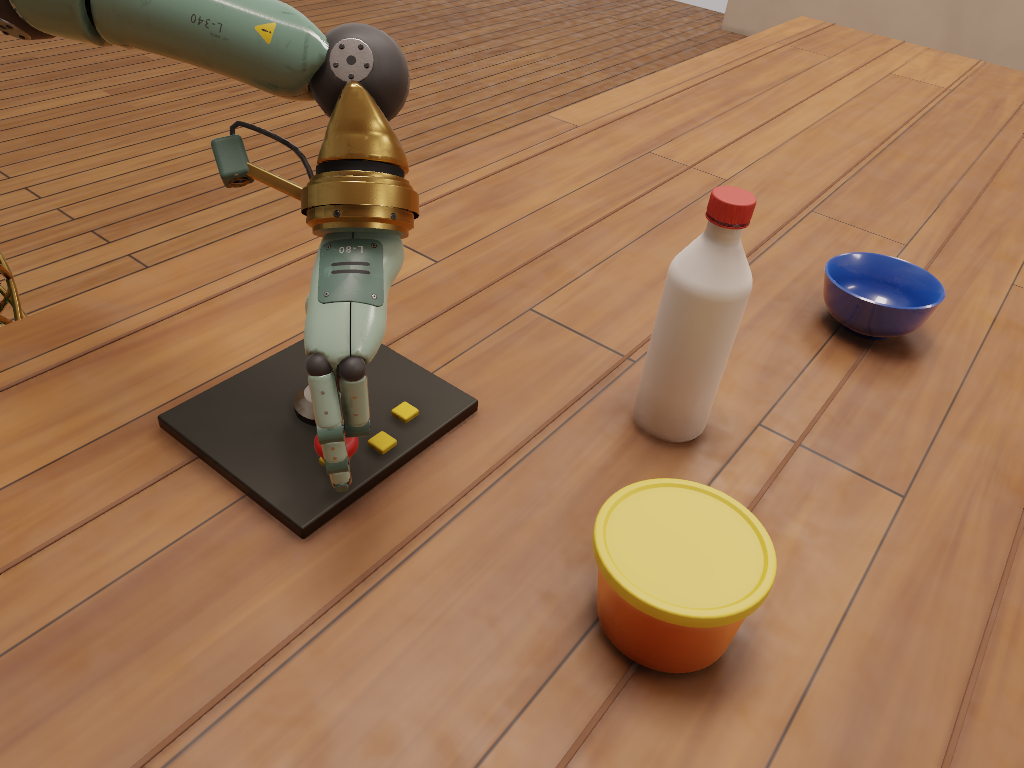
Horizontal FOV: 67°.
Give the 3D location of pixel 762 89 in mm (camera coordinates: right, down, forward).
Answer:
(443, -521, 1364)

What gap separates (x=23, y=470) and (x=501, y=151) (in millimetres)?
707

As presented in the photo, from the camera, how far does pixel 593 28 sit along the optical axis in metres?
4.355

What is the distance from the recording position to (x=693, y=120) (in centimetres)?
120.5

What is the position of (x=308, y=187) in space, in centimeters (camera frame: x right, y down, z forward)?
(-11.0, -10.6, 41.6)

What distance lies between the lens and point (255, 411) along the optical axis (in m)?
0.579

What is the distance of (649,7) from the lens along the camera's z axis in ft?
16.011

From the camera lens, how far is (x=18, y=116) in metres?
2.702

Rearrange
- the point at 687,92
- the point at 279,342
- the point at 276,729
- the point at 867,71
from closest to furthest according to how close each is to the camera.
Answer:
the point at 276,729
the point at 279,342
the point at 687,92
the point at 867,71

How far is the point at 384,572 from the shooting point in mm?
492

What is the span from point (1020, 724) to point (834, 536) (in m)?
0.151

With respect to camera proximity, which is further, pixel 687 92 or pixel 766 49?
pixel 766 49

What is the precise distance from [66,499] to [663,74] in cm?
121.0

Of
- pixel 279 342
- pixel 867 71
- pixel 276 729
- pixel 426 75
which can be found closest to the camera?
pixel 276 729

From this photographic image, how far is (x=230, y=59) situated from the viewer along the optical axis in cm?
41.8

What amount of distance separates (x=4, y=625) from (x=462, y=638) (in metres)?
0.261

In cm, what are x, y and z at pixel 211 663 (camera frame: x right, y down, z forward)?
(-16.9, 15.7, 43.3)

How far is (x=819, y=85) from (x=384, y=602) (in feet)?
4.358

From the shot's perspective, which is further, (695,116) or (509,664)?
(695,116)

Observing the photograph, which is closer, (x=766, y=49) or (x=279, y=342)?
(x=279, y=342)

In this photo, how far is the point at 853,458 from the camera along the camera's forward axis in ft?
2.036

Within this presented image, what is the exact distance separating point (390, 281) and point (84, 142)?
266.4 cm

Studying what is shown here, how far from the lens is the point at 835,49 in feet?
5.350
